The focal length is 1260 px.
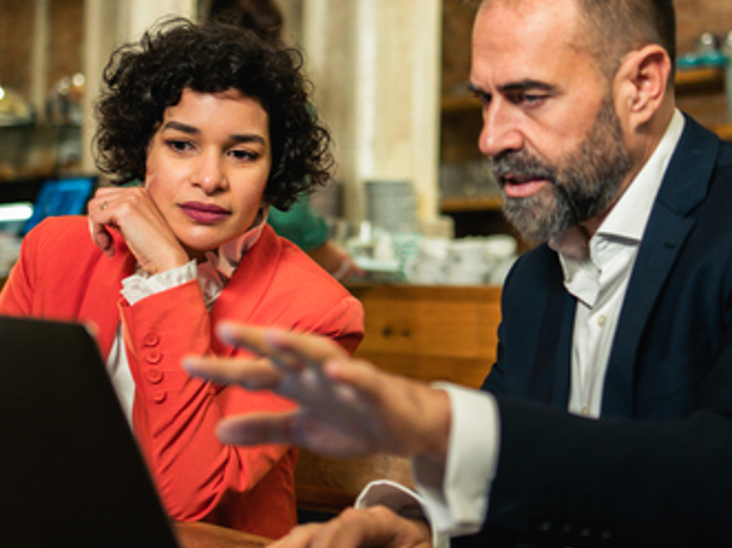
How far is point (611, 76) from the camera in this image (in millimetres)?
1593

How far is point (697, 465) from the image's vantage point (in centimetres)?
104

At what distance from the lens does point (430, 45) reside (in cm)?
489

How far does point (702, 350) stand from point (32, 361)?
2.54ft

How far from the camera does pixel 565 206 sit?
1585 millimetres

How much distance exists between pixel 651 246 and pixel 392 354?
227cm

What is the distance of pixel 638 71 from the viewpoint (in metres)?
1.60

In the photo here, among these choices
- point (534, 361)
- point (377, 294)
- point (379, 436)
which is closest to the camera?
point (379, 436)

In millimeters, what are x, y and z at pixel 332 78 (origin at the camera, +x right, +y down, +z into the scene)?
(-129, -764, 4869)

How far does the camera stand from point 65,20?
35.6 ft

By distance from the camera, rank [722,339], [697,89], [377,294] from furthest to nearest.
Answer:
1. [697,89]
2. [377,294]
3. [722,339]

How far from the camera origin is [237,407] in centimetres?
176

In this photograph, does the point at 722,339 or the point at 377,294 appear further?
the point at 377,294

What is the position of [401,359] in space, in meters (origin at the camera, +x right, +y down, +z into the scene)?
(0.10, 0.25, 3.68)

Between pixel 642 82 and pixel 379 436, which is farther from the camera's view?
pixel 642 82

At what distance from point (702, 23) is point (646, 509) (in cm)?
559

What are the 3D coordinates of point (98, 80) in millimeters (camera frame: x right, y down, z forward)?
(-1121, -812, 5244)

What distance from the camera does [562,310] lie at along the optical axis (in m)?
1.64

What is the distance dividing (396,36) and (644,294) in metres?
3.53

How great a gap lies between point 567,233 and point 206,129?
70 centimetres

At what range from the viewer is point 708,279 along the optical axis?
4.52 ft

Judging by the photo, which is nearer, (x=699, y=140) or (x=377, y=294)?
(x=699, y=140)

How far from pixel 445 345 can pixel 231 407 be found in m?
1.82
